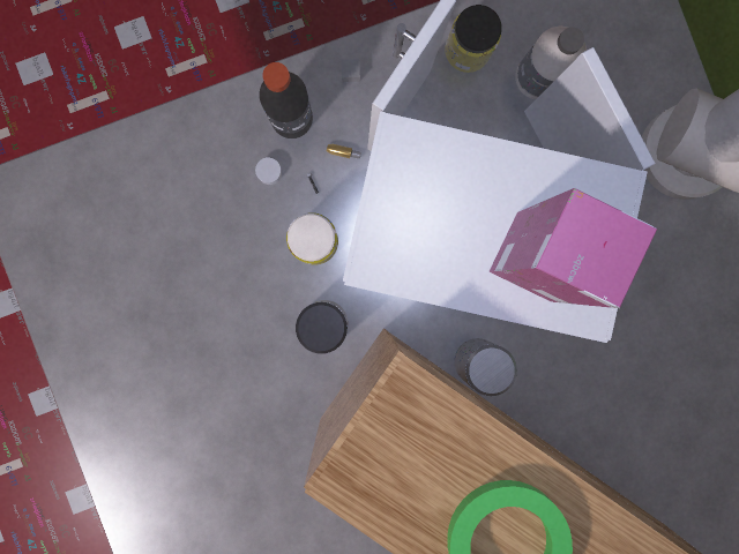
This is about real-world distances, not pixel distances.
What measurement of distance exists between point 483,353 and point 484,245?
21.5cm

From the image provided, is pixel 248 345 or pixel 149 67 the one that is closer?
pixel 248 345

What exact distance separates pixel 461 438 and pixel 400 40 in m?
0.493

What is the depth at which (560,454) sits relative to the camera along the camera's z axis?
1128 mm

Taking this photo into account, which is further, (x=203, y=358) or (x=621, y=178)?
(x=203, y=358)

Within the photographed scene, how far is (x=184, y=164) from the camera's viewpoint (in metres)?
1.126

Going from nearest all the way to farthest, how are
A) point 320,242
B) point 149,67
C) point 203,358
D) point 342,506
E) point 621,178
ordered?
point 342,506 → point 621,178 → point 320,242 → point 203,358 → point 149,67

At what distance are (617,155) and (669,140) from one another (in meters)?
0.196

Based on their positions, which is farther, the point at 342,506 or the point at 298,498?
the point at 298,498

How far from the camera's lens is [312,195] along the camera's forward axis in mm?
1130

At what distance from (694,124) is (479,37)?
29.2cm

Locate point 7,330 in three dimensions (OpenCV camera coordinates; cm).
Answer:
(-85.5, 12.7, 187.5)

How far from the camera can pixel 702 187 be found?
1.106 meters

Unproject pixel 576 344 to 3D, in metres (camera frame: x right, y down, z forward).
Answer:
(0.297, 0.097, 1.136)

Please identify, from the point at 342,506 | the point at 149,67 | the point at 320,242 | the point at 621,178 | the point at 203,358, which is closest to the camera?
the point at 342,506

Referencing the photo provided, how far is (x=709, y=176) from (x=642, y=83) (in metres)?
0.190

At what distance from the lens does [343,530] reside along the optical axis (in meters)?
1.127

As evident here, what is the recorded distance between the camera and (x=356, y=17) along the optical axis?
6.224 ft

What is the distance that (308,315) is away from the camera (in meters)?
1.006

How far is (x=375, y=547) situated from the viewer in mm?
1128

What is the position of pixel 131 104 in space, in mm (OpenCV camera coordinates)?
(-566, -410, 1885)

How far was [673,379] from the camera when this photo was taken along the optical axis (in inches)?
44.81

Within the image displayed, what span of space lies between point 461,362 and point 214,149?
458mm
